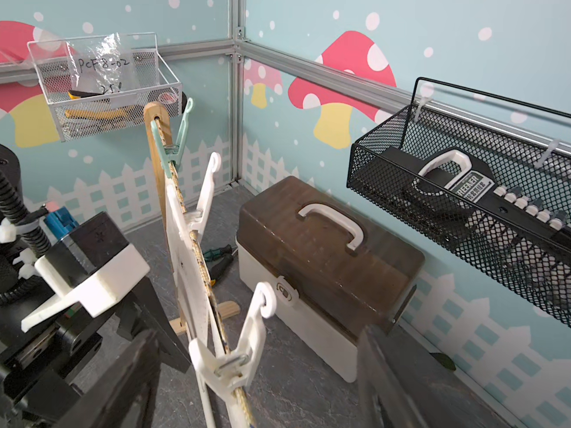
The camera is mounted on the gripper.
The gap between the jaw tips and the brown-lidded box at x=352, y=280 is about 0.405 meters.
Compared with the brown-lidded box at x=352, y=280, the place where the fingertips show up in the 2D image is lower.
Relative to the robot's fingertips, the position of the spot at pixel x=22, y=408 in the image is lower.
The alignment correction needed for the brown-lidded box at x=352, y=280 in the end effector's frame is 0.152 meters to the right and 0.241 meters down.
